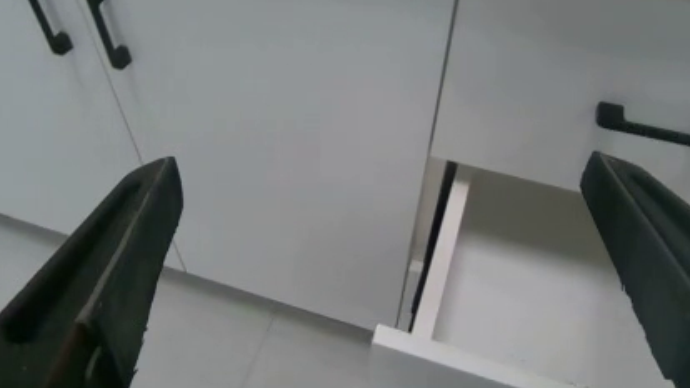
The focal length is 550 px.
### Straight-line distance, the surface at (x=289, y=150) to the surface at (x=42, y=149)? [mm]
roughly 399 mm

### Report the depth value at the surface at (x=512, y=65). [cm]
roughly 44.6 cm

